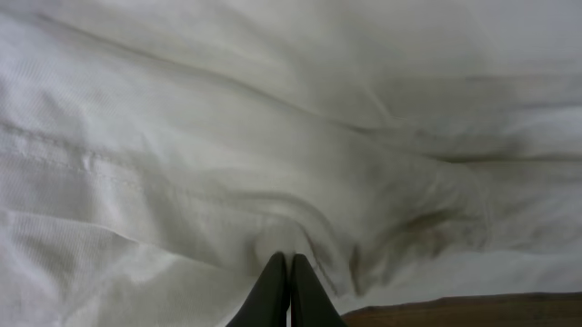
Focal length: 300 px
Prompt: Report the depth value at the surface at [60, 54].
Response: Roughly 10.1 cm from the viewpoint.

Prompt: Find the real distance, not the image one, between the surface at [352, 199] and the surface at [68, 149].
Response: Straight line: 11.8 cm.

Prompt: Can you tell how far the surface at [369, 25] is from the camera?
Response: Estimated at 11.5 cm.

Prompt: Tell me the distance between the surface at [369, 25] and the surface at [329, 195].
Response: Around 7.2 cm, point to point.

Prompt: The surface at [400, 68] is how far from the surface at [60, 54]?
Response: That's roughly 12.9 cm.

